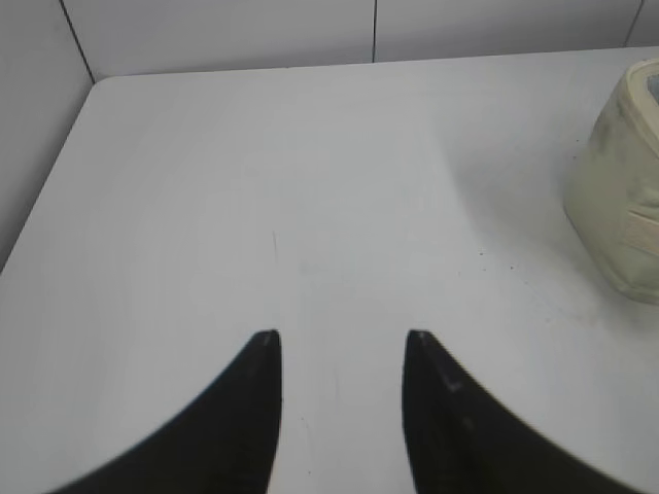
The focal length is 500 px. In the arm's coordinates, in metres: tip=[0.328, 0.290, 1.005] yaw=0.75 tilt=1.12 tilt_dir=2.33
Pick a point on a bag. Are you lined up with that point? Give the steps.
Bag: at (619, 195)
Going straight down, the gripper lands: below the image
Error right in the image ≈ 0.208 m
Error up in the image ≈ 0.225 m
Image right, in the arm's axes = (cos(yaw), sin(yaw)) = (cos(0.75), sin(0.75)) = (0.732, 0.682)
Image up, in the arm's axes = (-sin(yaw), cos(yaw)) = (-0.682, 0.732)
Move = error right × image right + error up × image up = 0.208 × (0.732, 0.682) + 0.225 × (-0.682, 0.732) = (-0.001, 0.307) m
Target = tip + move = (0.328, 0.290) + (-0.001, 0.307) = (0.327, 0.597) m
Length of the move = √((-0.001)² + 0.307²) = 0.307 m
Lined up (within 0.02 m)? 0.307 ≥ 0.02, so no
